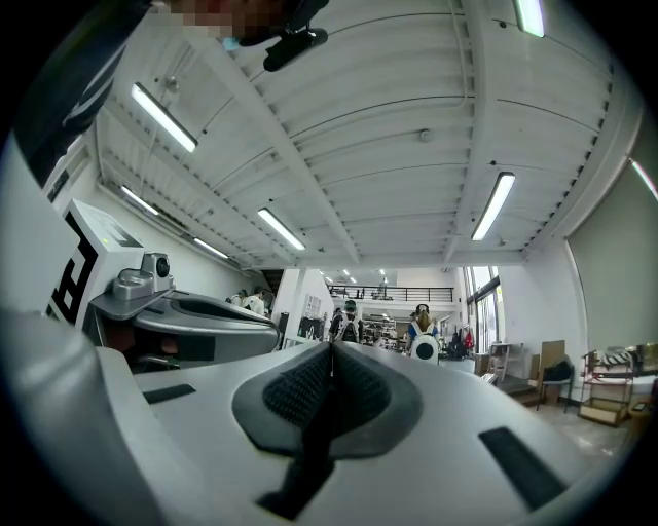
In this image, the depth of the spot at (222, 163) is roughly 74.1 inches.
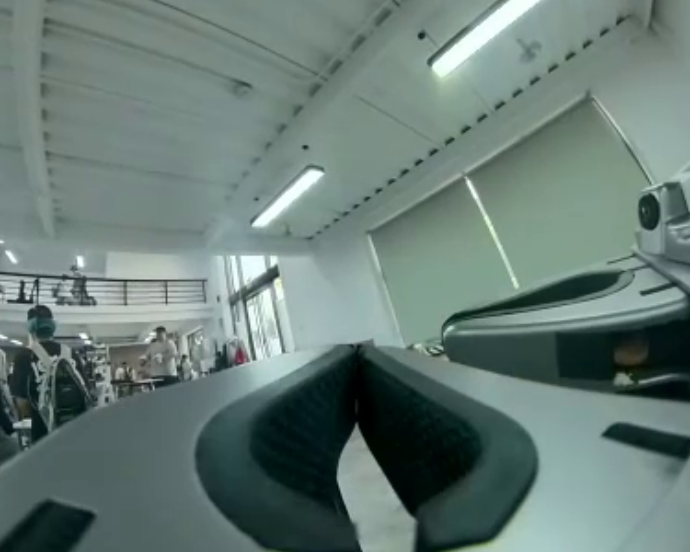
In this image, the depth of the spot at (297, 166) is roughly 114.1 inches.
